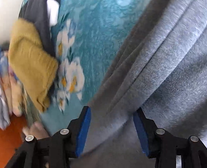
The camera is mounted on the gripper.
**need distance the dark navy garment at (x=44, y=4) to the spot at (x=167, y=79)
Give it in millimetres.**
~296 mm

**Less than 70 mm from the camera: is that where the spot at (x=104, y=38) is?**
no

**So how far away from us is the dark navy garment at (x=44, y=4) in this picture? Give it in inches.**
~8.2 in

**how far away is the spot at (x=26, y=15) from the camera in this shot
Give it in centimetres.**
~26.6 cm

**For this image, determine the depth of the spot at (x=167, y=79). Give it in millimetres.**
~98 mm

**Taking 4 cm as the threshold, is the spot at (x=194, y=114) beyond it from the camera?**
yes

